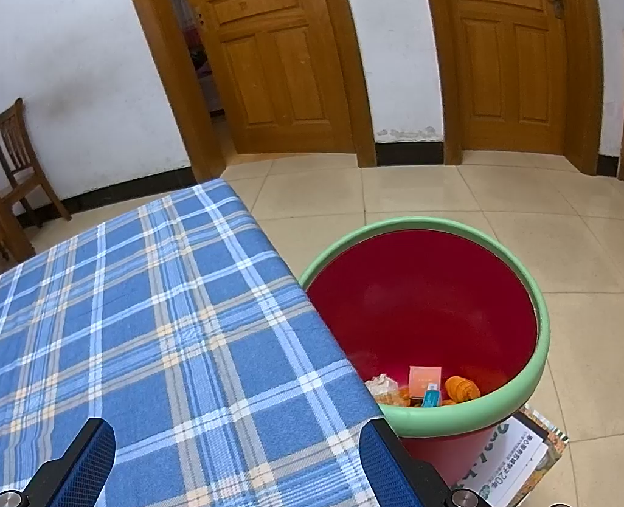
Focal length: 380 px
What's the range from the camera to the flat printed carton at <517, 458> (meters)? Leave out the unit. 0.391
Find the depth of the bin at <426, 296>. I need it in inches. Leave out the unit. 17.2
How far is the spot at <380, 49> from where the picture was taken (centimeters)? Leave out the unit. 154.4
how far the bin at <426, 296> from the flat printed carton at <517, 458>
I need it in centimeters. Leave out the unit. 25.3
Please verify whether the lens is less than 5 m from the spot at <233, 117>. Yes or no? Yes.
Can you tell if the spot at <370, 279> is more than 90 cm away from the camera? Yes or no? No.
